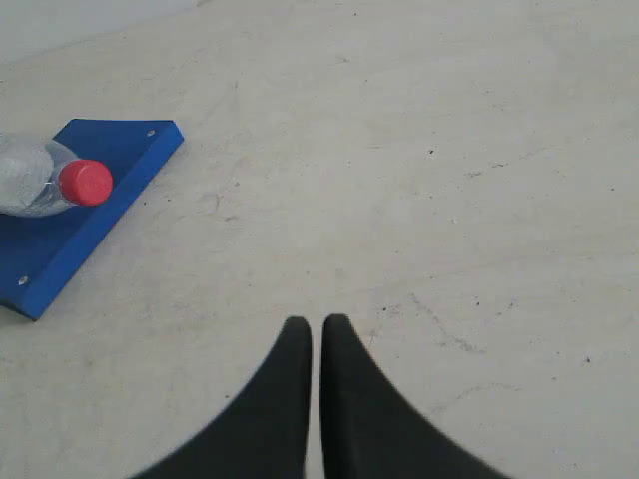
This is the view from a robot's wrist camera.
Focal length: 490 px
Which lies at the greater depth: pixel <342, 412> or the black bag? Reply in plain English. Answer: I don't see any black bag in this image.
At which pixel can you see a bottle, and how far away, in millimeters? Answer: <60, 182>, 342 millimeters
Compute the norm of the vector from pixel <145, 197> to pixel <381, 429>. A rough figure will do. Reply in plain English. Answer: distance from pixel <145, 197> to pixel <381, 429> is roughly 372 millimeters
